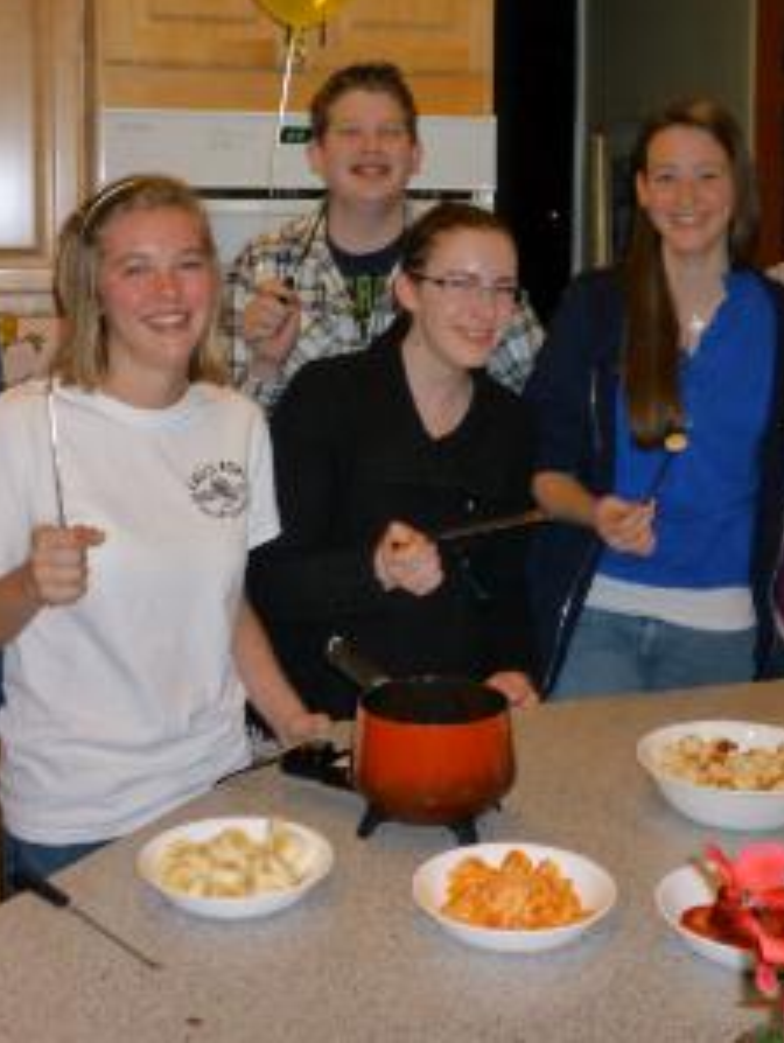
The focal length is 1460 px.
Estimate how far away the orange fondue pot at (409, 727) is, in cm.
121.7
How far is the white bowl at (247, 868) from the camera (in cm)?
116.3
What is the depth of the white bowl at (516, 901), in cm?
112.8
